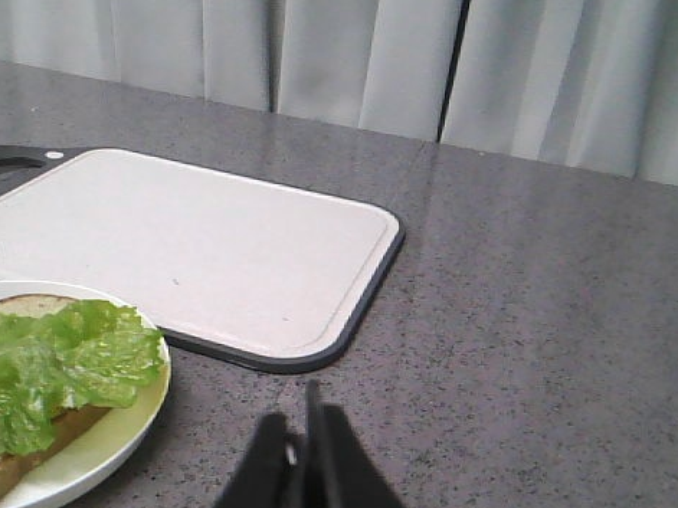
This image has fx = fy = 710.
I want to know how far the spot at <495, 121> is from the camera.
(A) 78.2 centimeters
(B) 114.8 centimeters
A
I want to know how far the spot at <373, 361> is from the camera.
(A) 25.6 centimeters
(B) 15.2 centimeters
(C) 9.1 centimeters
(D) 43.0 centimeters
D
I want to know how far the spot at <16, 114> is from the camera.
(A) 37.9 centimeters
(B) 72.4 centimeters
B
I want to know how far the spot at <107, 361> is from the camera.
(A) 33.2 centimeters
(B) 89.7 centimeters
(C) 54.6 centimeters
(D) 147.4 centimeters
A
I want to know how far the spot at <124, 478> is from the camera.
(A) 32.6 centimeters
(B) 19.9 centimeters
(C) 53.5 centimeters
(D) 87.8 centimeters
A
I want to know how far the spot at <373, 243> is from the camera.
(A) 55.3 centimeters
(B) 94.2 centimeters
A
